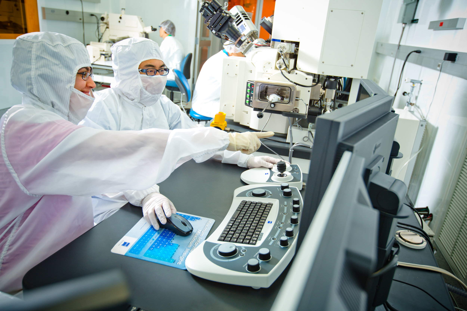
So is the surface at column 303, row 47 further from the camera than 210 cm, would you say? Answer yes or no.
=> No.
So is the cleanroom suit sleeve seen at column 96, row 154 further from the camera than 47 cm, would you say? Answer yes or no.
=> Yes.
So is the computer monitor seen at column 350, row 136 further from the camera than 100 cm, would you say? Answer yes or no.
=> No.
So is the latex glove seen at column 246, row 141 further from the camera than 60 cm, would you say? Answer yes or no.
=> Yes.
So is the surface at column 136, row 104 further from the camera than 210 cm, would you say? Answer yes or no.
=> No.
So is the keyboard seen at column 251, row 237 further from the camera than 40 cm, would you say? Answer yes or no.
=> Yes.
